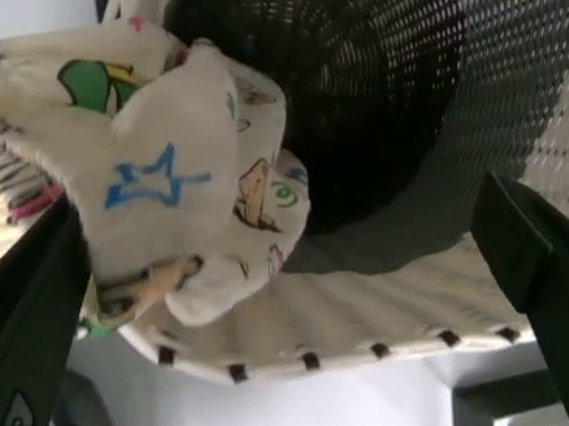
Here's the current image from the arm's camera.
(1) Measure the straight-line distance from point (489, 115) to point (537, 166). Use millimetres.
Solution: About 107 mm.
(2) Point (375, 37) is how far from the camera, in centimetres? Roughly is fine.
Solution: About 65 cm.
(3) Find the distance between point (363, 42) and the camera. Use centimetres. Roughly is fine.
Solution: About 65 cm.
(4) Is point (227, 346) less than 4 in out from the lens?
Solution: No.
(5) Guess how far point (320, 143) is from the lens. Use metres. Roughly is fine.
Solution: About 0.66 m.
